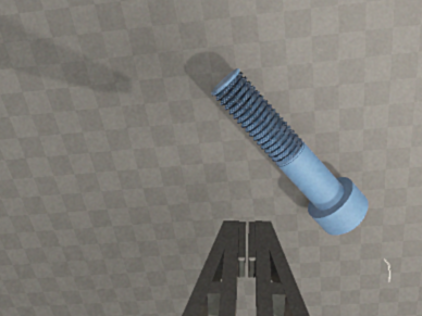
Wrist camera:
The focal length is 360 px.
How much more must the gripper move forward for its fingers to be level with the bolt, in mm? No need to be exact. 52
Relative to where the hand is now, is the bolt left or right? right
